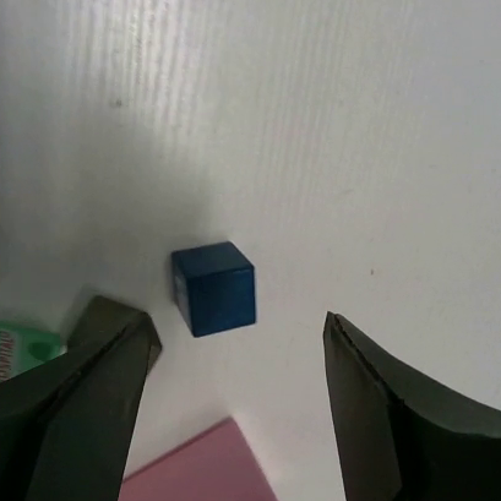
If the wrist camera rolled 180 degrees about its lens axis, on which side of the blue brick at (x=213, y=277) would the green block at (x=15, y=348) appear, right or left?
[A] left
[B] right
-> B
If someone who confuses left with right were asked to point at the object on the left here, which would they point at, the blue brick at (x=213, y=277) or the green block at (x=15, y=348)?
[A] the green block
[B] the blue brick
-> B
